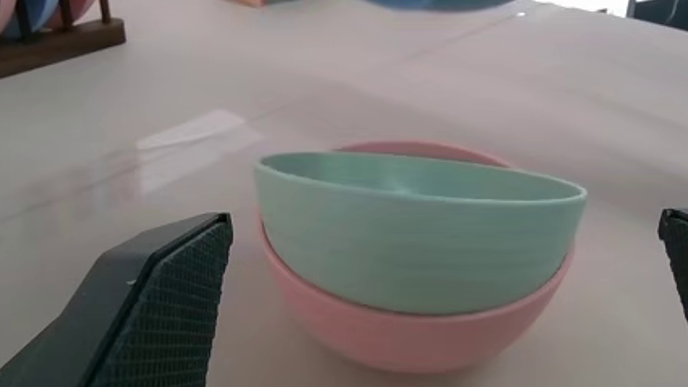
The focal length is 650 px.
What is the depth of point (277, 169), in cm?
25.6
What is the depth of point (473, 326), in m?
0.215
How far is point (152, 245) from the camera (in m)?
0.081
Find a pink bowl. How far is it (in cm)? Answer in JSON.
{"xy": [387, 340], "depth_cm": 21.6}
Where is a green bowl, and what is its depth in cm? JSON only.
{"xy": [390, 232], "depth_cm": 19.7}
